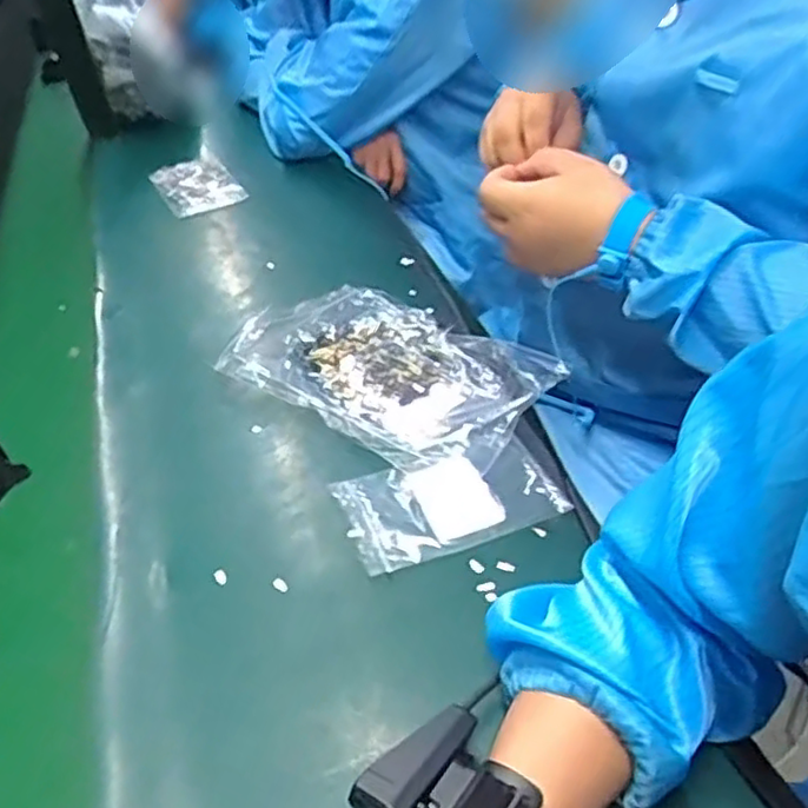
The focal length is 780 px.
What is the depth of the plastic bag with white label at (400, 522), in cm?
55.1
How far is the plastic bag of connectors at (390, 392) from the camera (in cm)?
66.3
